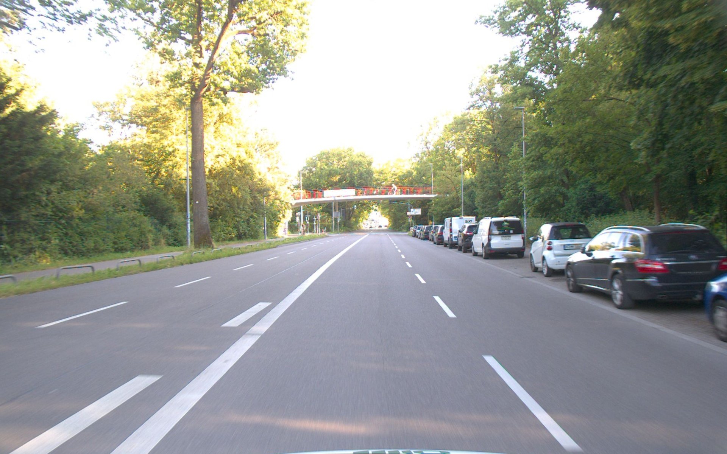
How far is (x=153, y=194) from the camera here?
38.4 meters

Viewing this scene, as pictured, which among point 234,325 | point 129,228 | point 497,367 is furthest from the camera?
point 129,228

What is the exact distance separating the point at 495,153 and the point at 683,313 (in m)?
41.3

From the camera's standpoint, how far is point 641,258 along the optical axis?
35.9ft

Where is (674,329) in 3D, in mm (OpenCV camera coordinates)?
(4581, 1519, 9183)

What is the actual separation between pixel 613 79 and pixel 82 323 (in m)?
14.2

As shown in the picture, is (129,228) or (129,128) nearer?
(129,228)

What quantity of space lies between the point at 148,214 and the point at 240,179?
44.2ft

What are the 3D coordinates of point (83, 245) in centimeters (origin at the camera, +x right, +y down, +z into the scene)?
(-1274, 94, 2720)

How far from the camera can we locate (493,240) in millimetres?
27262

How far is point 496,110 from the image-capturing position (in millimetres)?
50002

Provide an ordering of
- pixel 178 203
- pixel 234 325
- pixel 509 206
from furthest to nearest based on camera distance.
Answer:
pixel 509 206
pixel 178 203
pixel 234 325

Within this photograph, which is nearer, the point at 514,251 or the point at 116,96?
the point at 514,251

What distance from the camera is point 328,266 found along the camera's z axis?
2187 cm

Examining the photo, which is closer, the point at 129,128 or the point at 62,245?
the point at 62,245

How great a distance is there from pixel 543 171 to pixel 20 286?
26.6 meters

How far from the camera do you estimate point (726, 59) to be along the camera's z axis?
11001 millimetres

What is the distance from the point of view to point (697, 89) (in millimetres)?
15842

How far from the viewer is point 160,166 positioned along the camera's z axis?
4100cm

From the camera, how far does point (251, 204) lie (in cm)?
5058

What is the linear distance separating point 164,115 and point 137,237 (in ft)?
66.7

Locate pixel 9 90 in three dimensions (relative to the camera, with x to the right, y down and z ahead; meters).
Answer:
(-11.40, -3.99, 19.35)

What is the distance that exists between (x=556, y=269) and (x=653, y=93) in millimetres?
5895
